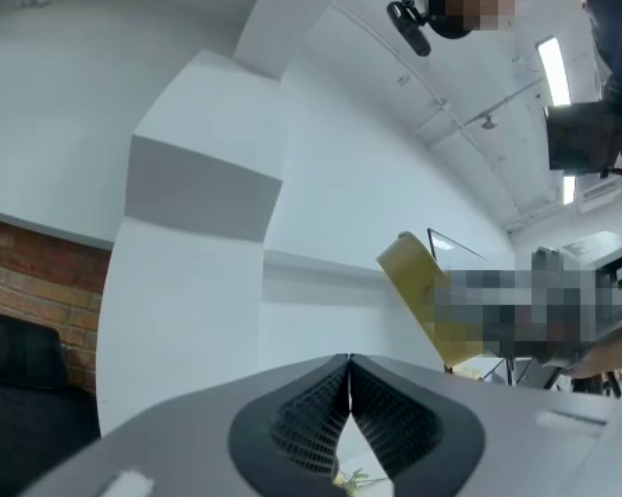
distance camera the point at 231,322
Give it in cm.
52.9 cm
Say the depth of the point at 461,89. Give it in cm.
132.8 cm
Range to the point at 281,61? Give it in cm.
64.2 cm
